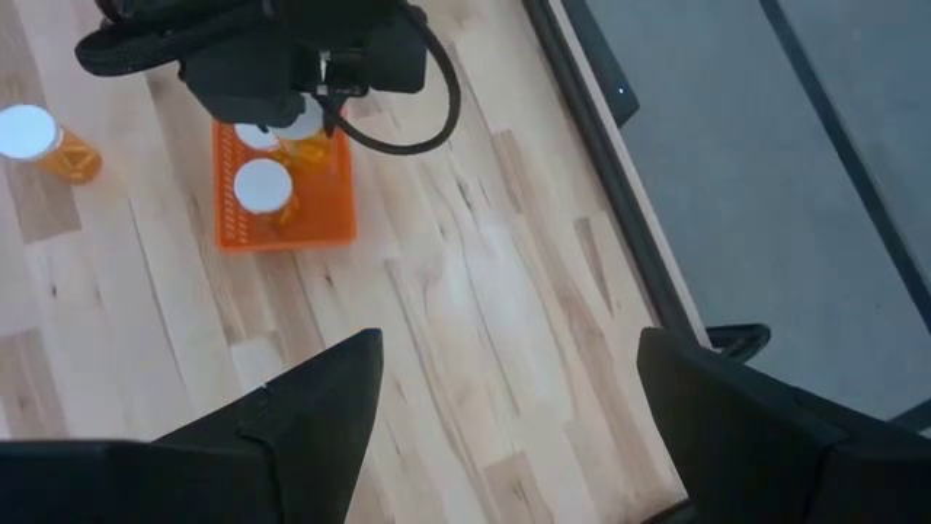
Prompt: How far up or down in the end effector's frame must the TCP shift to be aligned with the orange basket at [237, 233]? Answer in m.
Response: down 0.064

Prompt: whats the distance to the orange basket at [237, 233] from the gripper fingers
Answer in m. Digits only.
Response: 0.373

